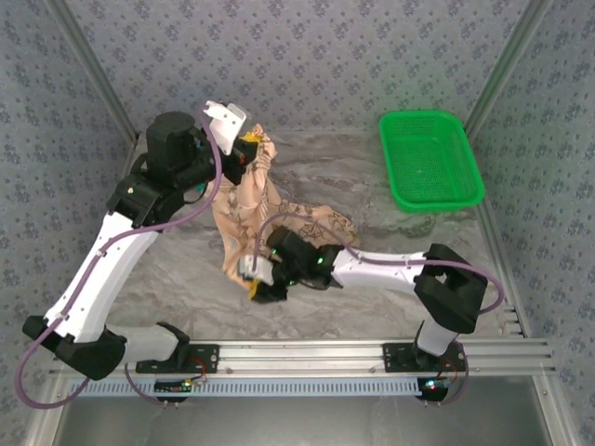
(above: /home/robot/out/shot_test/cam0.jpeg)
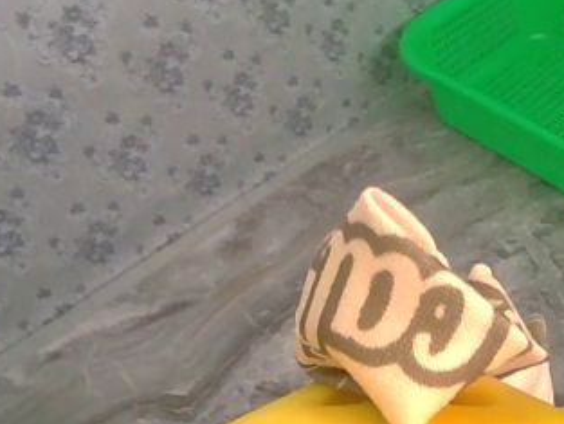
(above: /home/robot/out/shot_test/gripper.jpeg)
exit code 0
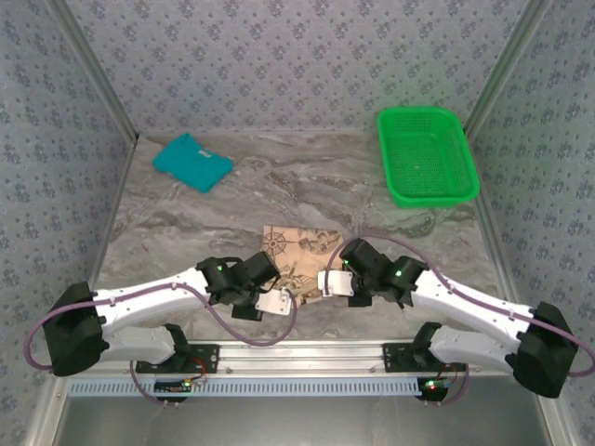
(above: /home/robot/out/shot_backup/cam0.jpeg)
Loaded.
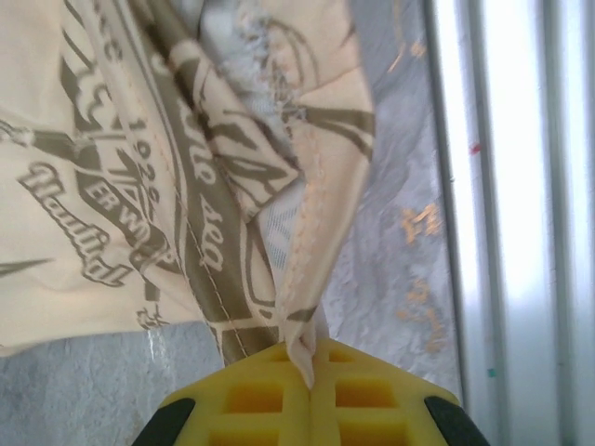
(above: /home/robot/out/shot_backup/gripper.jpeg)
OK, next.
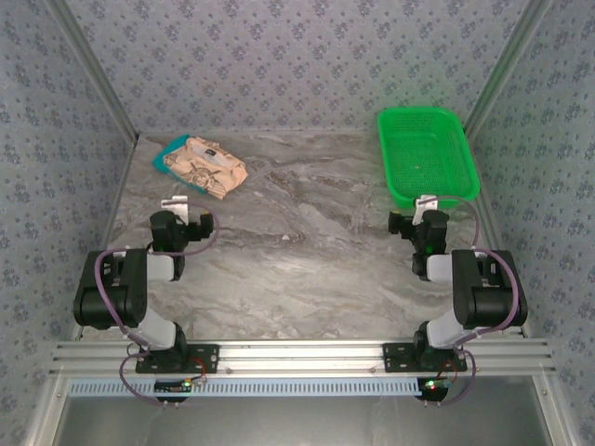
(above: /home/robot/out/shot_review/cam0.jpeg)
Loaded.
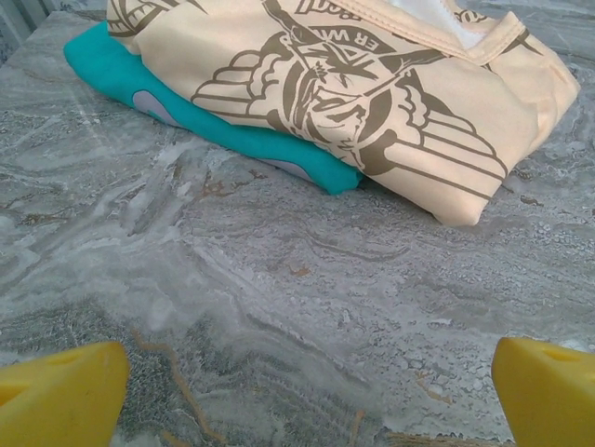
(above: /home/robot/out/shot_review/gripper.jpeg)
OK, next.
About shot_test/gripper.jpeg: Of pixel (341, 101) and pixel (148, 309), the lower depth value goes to pixel (148, 309).
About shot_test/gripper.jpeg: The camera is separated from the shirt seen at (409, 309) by 73 millimetres.
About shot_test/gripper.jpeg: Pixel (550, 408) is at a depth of 75 millimetres.
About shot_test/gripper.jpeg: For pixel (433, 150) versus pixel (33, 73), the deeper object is pixel (433, 150).
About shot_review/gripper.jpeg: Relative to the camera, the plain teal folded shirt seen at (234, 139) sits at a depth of 208 millimetres.
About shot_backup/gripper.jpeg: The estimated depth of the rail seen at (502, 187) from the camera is 157 millimetres.
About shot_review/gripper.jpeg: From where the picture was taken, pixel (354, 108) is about 165 millimetres away.
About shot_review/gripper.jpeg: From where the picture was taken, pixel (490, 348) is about 151 millimetres away.
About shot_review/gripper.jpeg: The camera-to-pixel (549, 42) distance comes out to 300 millimetres.
